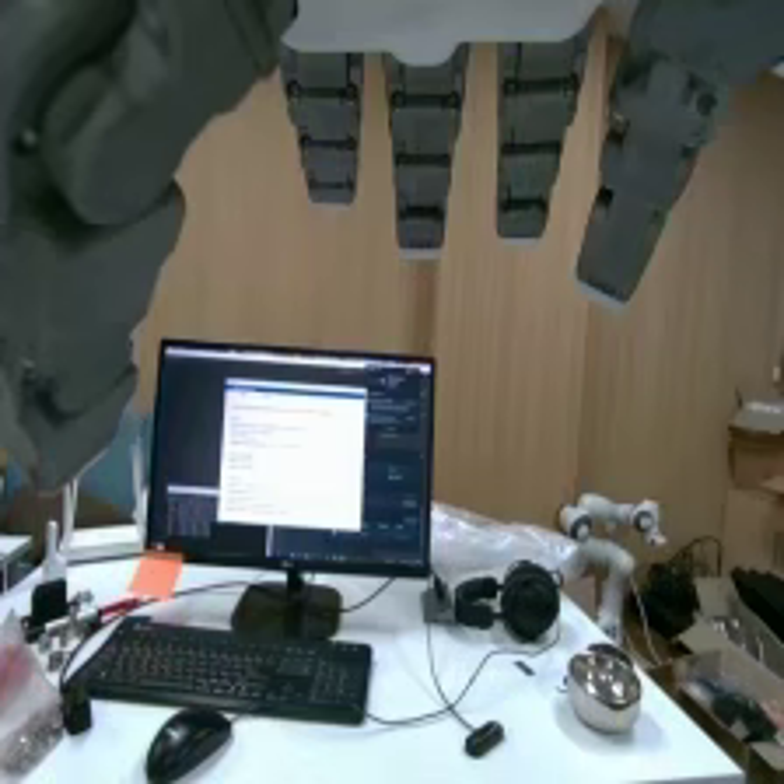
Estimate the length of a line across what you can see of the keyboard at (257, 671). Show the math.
Actual span ≈ 44.6 cm
Edges: (87, 657), (370, 681)
Apparent span = √((370 − 87)² + (681 − 657)²) = 284 px
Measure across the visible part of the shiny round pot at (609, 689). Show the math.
Actual span ≈ 10.6 cm
Edges: (568, 689), (638, 689)
Apparent span = 638 − 568 = 70 px
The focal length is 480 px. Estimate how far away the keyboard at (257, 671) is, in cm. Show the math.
Depth = focal length × actual span ÷ apparent span = 480 × 44.6 ÷ 284 = 75.4 cm
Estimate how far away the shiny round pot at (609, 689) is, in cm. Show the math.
Depth = focal length × actual span ÷ apparent span = 480 × 10.6 ÷ 70 = 72.7 cm
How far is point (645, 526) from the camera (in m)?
2.519
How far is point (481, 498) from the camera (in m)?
2.526
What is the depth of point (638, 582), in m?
2.846
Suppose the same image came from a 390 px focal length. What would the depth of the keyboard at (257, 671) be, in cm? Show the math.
Depth = focal length × actual span ÷ apparent span = 390 × 44.6 ÷ 284 = 61.2 cm
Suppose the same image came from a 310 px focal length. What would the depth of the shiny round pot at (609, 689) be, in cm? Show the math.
Depth = focal length × actual span ÷ apparent span = 310 × 10.6 ÷ 70 = 46.9 cm
